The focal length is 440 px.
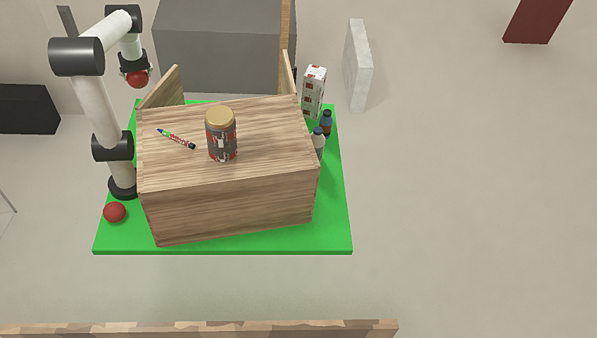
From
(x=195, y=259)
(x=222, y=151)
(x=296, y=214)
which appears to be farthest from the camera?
(x=195, y=259)

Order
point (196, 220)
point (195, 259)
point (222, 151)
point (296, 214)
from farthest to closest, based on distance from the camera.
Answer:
point (195, 259) → point (296, 214) → point (196, 220) → point (222, 151)

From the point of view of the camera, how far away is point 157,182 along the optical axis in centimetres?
109.3

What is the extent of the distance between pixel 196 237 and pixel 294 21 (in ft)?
6.372

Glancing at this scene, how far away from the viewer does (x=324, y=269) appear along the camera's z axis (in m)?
2.269

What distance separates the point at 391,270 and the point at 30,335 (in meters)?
1.776

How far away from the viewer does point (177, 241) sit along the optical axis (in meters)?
1.272

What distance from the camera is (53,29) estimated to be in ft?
7.926

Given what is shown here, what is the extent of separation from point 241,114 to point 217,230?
0.345m

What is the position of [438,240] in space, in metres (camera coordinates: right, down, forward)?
(0.780, 0.397, 2.429)

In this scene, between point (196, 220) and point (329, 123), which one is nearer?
point (196, 220)

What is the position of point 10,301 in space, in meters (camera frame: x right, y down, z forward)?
(-1.351, 0.620, 2.054)

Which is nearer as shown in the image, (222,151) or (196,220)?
(222,151)

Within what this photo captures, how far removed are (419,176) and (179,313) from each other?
5.234ft

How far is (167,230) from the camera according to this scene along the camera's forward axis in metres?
1.217

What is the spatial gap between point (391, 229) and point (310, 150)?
1.404 m

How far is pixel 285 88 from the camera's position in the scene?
1.489 metres

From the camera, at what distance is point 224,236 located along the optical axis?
4.304ft

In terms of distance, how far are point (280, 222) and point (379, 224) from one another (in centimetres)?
126.4

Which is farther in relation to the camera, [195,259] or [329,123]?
[195,259]

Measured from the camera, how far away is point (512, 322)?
2159 mm

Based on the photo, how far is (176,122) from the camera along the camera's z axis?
48.34 inches

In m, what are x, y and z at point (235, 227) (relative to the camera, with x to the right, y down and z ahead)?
(-0.186, 0.173, 1.288)
